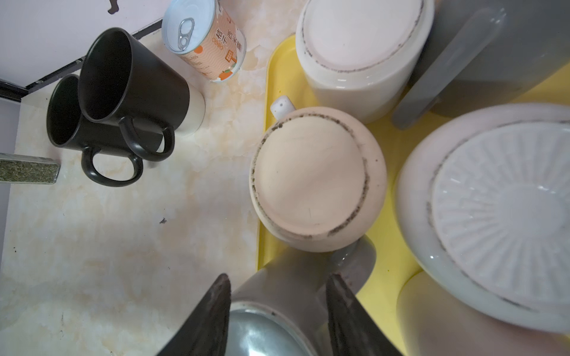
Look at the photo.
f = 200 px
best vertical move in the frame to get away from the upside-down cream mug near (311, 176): down
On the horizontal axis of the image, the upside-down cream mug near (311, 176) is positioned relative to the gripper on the right.
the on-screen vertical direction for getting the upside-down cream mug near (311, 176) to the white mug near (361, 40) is up
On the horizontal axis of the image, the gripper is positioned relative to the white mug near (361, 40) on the left.
